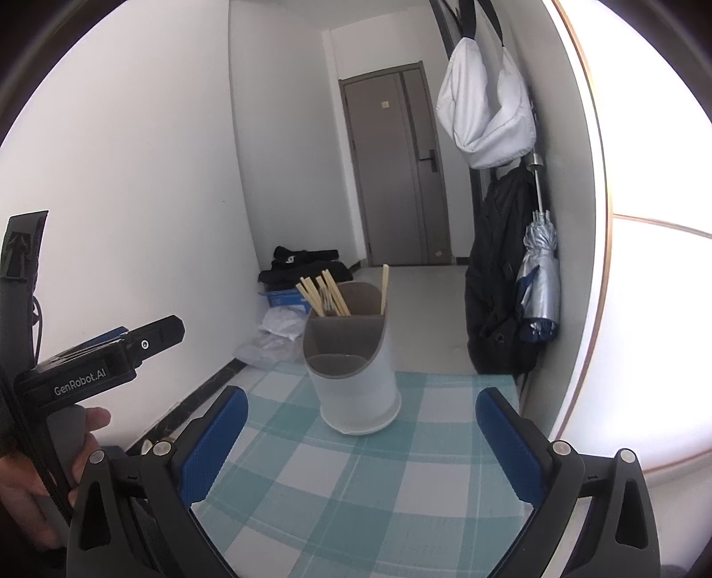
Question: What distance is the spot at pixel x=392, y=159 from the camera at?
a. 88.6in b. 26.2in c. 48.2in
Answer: a

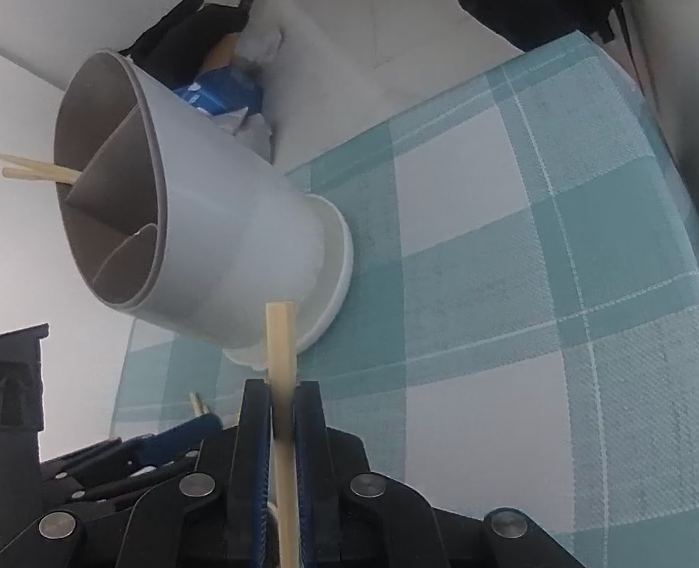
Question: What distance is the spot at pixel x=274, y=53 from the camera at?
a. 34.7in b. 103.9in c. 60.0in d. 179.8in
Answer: c

